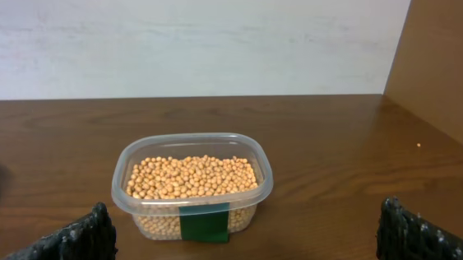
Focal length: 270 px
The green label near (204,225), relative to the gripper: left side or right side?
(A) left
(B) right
(A)
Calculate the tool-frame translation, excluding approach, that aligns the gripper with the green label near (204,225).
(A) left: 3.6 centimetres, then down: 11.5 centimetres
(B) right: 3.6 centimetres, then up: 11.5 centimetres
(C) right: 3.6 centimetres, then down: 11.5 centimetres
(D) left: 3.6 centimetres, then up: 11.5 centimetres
(A)
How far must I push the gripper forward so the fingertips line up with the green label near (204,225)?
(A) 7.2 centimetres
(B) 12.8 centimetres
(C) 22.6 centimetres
(B)
